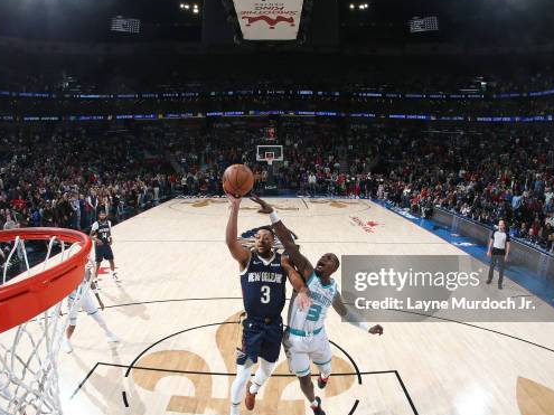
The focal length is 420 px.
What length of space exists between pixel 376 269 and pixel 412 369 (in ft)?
14.5

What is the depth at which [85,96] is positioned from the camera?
3090 cm

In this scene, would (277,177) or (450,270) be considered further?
(277,177)

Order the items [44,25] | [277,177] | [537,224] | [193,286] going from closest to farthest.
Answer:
[193,286], [537,224], [277,177], [44,25]

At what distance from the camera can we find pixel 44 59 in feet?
103

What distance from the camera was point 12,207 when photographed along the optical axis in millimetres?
13409

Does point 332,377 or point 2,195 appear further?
point 2,195

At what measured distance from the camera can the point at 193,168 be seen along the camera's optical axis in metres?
25.4

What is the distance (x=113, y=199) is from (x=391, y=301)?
39.8 ft

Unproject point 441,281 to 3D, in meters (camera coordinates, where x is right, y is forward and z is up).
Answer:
(3.72, 9.49, -1.67)

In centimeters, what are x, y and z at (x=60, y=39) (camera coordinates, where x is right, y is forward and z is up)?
(-1593, 3138, 1238)

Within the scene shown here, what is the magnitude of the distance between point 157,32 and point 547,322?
32.6 meters

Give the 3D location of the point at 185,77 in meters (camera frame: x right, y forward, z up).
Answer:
(-7.08, 32.73, 10.01)

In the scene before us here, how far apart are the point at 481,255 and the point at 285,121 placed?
74.5 feet

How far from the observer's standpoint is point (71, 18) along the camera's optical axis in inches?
1177

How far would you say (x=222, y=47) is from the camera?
1261 inches

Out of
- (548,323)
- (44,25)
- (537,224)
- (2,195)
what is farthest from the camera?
(44,25)

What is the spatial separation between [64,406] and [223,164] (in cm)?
2152

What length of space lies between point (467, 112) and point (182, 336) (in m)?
28.6

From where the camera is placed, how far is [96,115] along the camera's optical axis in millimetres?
31157

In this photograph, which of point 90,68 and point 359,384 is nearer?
point 359,384

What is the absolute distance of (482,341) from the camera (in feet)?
21.3

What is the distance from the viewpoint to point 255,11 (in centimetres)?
733
